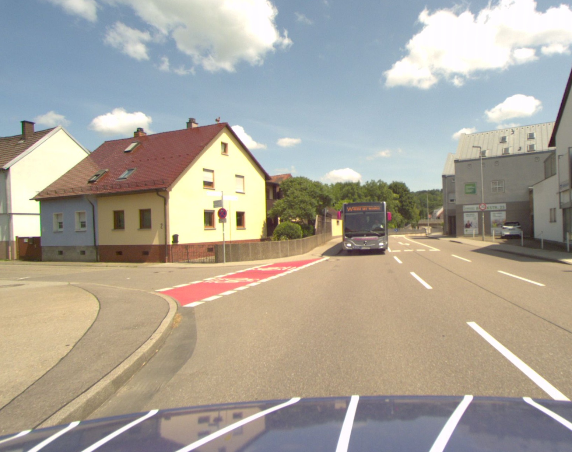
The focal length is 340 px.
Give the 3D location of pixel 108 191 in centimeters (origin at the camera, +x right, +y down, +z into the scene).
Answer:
(-1059, -214, 2366)

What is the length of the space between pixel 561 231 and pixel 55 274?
90.8 feet

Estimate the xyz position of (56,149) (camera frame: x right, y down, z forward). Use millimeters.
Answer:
(-17829, -6143, 31680)

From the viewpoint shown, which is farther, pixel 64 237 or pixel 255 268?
pixel 64 237

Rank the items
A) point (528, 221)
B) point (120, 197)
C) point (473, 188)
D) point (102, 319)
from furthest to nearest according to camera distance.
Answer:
point (473, 188), point (528, 221), point (120, 197), point (102, 319)

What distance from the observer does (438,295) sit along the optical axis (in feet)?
24.4

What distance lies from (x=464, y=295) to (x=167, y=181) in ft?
59.5

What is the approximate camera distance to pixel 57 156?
31.7 metres

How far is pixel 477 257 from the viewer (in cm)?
1516

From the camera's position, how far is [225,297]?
9009 mm

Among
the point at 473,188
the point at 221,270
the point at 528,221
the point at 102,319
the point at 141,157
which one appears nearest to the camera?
the point at 102,319

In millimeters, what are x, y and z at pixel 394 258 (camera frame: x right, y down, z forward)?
(5617, 1670, 16355)

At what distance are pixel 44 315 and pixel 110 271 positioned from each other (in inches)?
503

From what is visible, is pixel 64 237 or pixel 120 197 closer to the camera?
pixel 120 197

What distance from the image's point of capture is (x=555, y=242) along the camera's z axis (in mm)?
18855

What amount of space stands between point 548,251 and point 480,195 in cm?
1786

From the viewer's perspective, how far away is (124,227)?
75.8 feet

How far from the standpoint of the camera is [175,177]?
70.1 feet

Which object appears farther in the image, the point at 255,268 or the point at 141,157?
the point at 141,157

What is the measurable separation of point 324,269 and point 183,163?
12773 mm

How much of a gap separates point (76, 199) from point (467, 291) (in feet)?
83.4

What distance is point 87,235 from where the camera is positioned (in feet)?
82.0

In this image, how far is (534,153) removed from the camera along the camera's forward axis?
94.5 ft
